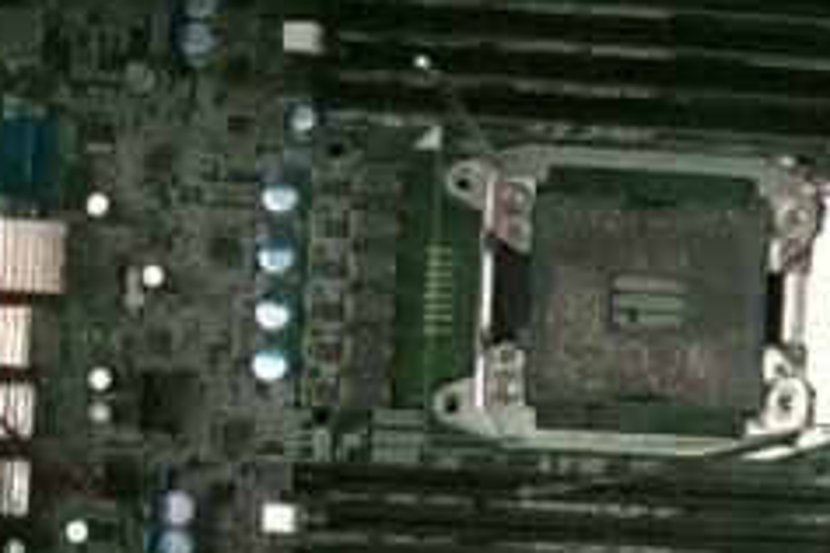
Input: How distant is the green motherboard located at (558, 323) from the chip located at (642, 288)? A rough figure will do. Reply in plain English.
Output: Straight line: 23 mm.
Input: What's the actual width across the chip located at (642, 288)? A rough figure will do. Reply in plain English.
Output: Looks like 58 mm.
